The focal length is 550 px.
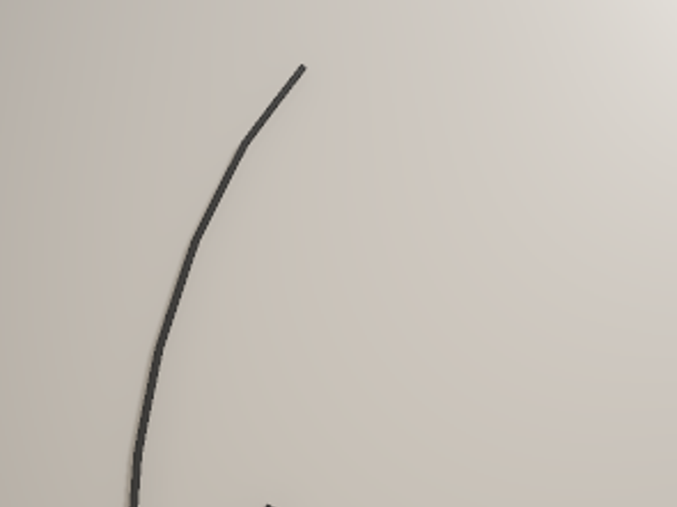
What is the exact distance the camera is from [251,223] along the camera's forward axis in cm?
21.1

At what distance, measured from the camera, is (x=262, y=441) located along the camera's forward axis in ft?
0.601

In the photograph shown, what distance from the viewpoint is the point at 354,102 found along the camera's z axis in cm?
22.8

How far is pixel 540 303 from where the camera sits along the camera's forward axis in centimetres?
19.5

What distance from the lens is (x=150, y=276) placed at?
20.6 cm

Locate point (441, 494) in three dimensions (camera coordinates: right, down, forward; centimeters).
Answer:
(3.7, 8.2, 17.4)

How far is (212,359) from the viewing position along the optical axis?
7.64 inches

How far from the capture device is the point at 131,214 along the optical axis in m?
0.216

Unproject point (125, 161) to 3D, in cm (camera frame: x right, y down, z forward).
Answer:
(-9.3, -4.1, 22.5)

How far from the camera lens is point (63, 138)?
23.2cm

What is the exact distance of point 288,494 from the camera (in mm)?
176

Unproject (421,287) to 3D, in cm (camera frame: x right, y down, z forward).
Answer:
(3.0, 1.2, 19.9)
